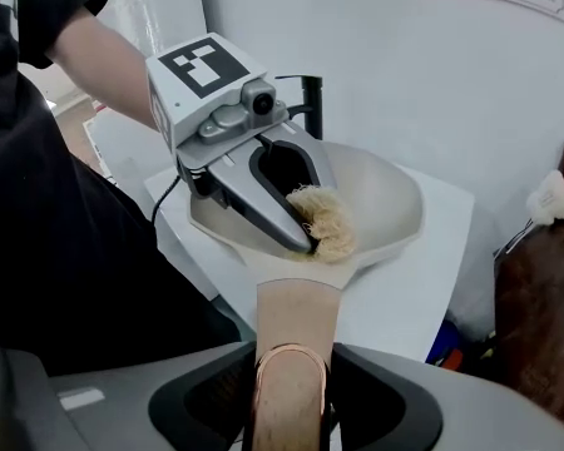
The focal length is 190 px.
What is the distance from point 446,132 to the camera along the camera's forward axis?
10.65 inches

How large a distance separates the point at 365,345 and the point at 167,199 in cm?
45.7

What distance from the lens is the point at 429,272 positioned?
171 millimetres

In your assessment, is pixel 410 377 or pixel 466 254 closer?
pixel 410 377

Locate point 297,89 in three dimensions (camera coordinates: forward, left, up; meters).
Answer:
(0.485, -0.038, 0.384)

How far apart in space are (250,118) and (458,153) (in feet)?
1.244

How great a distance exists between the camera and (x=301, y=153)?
0.161 meters

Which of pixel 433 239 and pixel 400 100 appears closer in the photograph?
pixel 433 239

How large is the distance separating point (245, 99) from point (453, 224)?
0.302 m

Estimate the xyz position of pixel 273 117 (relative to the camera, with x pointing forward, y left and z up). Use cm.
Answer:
(15.6, 0.8, 9.3)

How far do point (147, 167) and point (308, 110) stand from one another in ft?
1.748

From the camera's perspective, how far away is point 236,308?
17.9 cm

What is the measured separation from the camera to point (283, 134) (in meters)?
0.164

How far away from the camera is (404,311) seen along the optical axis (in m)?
0.147

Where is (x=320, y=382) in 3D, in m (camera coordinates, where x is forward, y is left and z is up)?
(0.061, -0.015, -0.065)

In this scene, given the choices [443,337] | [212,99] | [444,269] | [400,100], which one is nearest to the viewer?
[212,99]

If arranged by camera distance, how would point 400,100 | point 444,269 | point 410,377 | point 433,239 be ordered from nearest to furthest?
point 410,377
point 444,269
point 433,239
point 400,100

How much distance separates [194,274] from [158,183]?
0.547 metres

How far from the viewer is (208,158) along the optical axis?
13.9 centimetres

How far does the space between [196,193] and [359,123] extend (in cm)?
40.9

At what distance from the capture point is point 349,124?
430 millimetres

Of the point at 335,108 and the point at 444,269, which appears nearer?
the point at 444,269

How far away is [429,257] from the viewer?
0.185 meters
